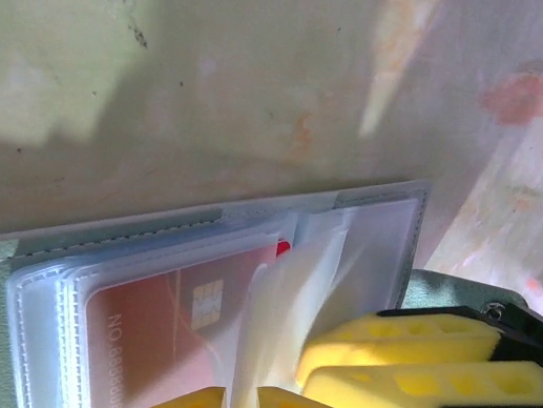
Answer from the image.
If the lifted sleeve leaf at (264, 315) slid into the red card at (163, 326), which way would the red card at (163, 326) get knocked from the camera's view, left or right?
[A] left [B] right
A
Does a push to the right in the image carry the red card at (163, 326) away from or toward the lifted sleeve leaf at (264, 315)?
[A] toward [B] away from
A
